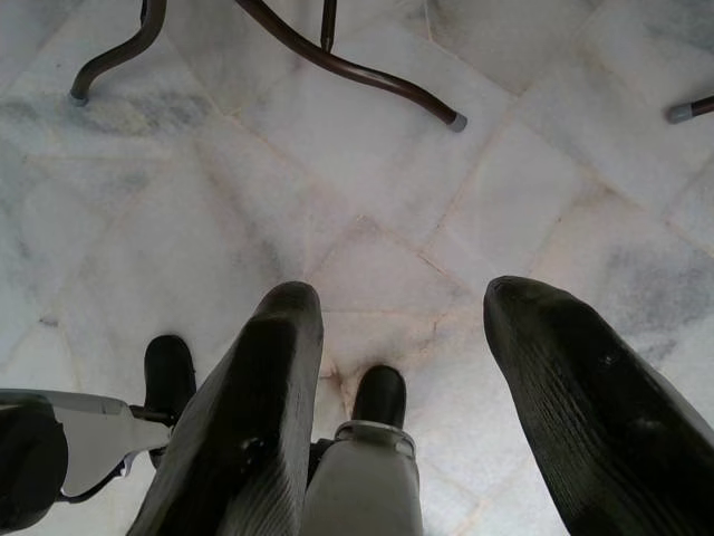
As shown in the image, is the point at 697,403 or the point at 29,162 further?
the point at 29,162

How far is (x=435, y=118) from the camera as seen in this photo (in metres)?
0.689

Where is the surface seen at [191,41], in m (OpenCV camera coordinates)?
(-0.274, -0.371, 0.740)

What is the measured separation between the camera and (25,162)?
2.399 feet

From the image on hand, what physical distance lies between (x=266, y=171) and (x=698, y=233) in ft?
2.104

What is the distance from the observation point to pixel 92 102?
2.421 feet

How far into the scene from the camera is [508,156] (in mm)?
674

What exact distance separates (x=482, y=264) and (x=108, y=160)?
1.992 feet

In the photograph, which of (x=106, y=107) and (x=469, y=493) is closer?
(x=469, y=493)

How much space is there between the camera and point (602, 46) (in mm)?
691

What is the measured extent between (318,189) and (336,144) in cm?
7.6

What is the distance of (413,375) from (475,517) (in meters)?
0.205

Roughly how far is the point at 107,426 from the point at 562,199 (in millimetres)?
637

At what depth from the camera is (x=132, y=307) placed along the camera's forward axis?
0.681m

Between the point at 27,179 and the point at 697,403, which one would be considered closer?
the point at 697,403

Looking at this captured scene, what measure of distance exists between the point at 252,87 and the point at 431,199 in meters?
0.338

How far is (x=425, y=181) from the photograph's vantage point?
677mm

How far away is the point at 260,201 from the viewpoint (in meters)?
0.692

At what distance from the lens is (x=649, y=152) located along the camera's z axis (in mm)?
663

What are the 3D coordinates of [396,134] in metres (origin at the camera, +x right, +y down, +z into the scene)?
(0.061, -0.201, 0.691)

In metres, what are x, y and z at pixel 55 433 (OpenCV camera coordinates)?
(-0.236, 0.131, 0.352)
